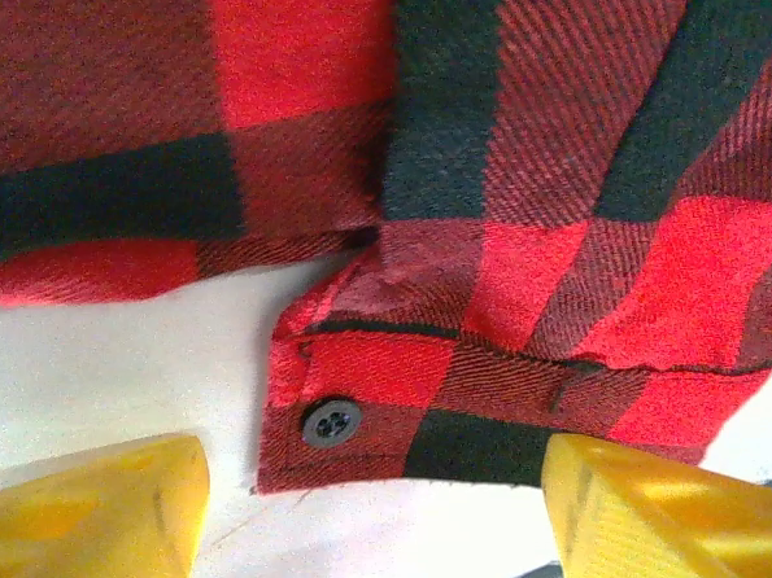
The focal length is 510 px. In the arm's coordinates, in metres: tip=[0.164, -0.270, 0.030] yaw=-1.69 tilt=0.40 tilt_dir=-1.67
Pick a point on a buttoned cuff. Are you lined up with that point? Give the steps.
Buttoned cuff: pixel (379, 417)
Going straight down, the gripper lands at: (355, 426)
Gap right in the picture ≈ 0.005 m
Gap up in the picture ≈ 0.001 m
Picture right, in the arm's axes = (cos(yaw), sin(yaw)) = (cos(-1.69), sin(-1.69)) = (-0.119, -0.993)
Picture up, in the arm's axes = (-sin(yaw), cos(yaw)) = (0.993, -0.119)
Move = gap right × picture right + gap up × picture up = 0.005 × (-0.119, -0.993) + 0.001 × (0.993, -0.119) = (0.000, -0.005) m
Target = tip + move = (0.164, -0.270) + (0.000, -0.005) = (0.164, -0.275) m
Distance to move = √(0.000² + (-0.005)²) = 0.005 m
Lined up (within 0.02 m)? 0.005 < 0.02, so yes
